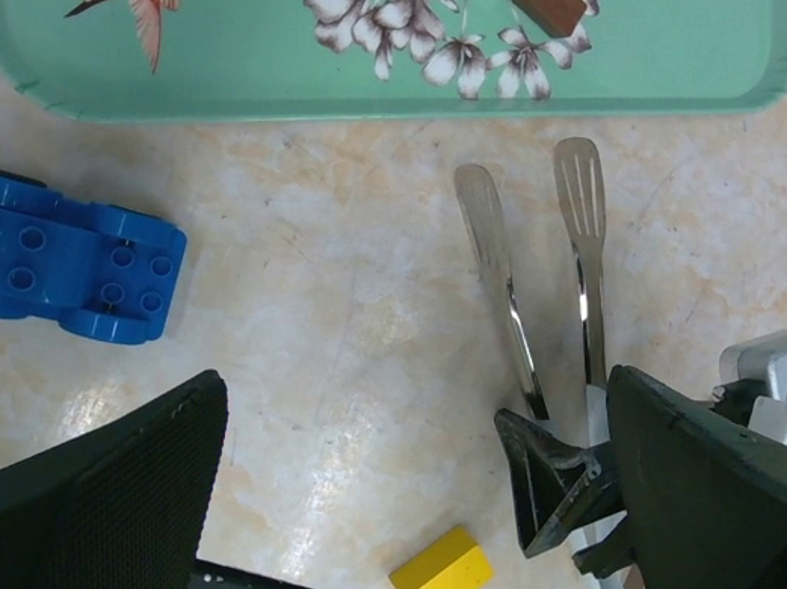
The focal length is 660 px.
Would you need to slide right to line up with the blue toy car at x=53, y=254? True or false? False.
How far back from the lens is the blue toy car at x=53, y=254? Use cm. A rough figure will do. 25 cm.
